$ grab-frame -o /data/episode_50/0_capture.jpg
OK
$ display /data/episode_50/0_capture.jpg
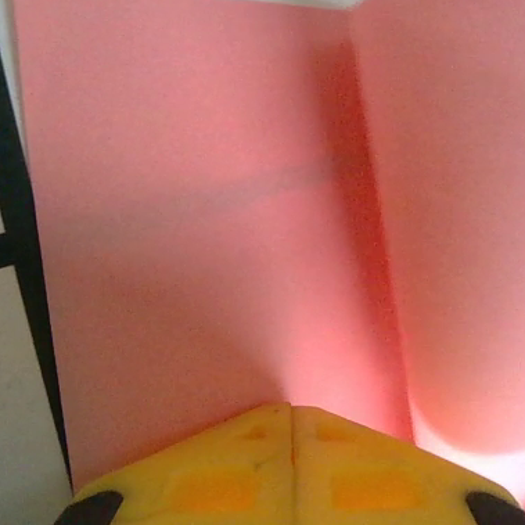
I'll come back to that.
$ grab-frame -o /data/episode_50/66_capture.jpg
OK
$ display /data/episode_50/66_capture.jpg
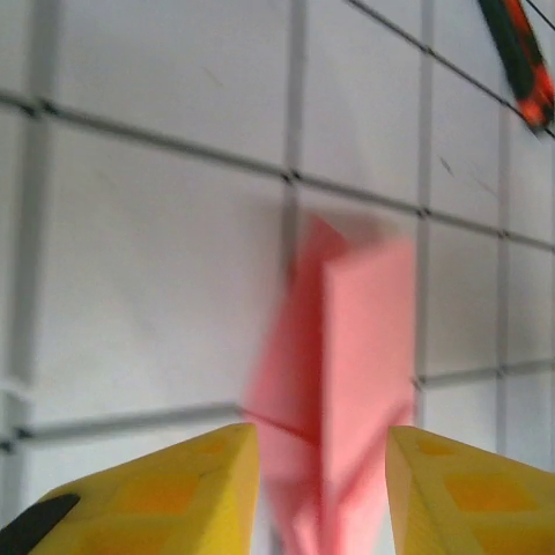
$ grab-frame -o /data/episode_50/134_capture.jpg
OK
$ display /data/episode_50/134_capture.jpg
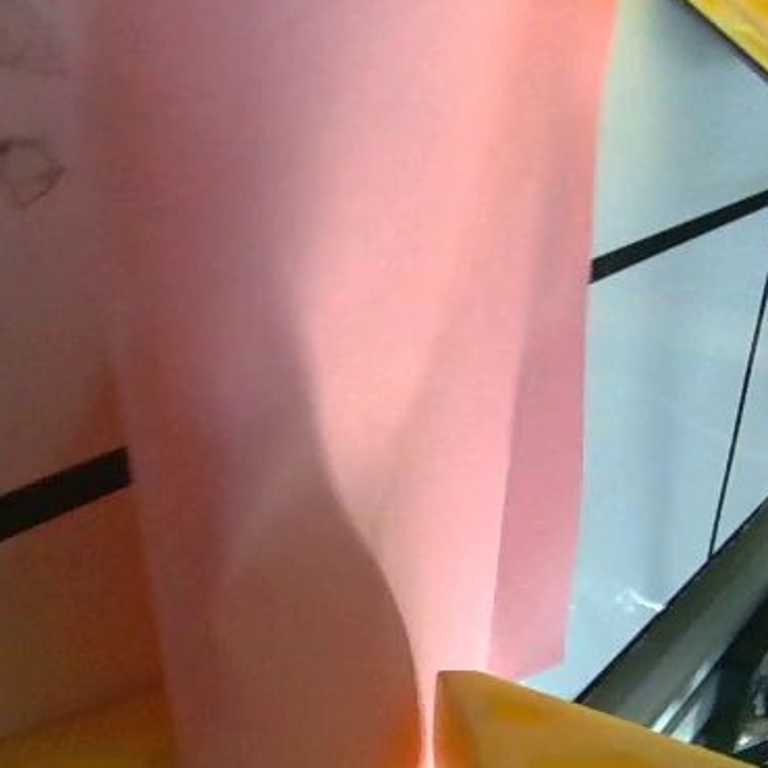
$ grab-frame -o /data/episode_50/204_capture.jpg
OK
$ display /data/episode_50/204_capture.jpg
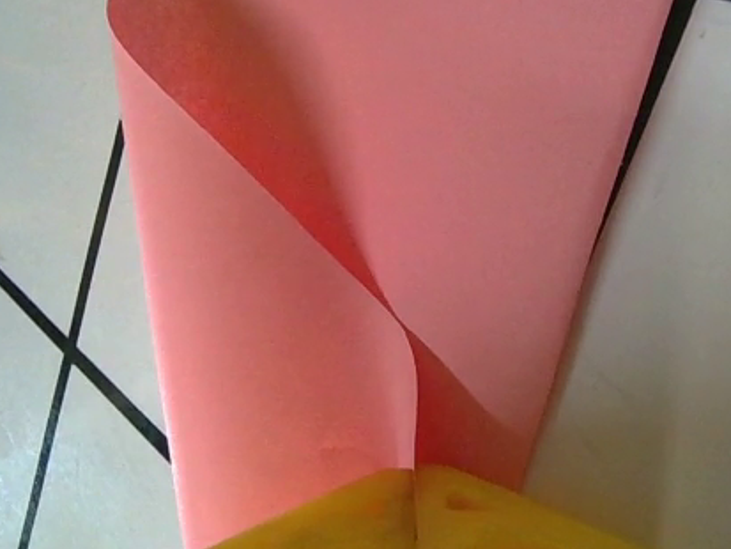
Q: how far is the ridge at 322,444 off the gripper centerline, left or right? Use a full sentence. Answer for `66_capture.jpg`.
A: I need to move sideways to line up with the ridge at 322,444, and the move is 2 mm to the right.
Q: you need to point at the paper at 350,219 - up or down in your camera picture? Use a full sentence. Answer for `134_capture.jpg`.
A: From the wrist cam's viewpoint, getting the tool on the paper at 350,219 means going up.
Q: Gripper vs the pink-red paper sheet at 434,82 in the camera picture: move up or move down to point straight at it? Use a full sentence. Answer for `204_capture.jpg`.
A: Seen from the hand camera, aiming at the pink-red paper sheet at 434,82 calls for a shift up.
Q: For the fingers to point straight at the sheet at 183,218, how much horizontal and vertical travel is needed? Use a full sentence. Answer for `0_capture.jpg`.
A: The horizontal and vertical correction to target the sheet at 183,218 is 14 mm to the left and 40 mm up.
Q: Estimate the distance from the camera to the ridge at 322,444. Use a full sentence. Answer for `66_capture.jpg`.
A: The ridge at 322,444 lies at roughly 212 mm from the camera.
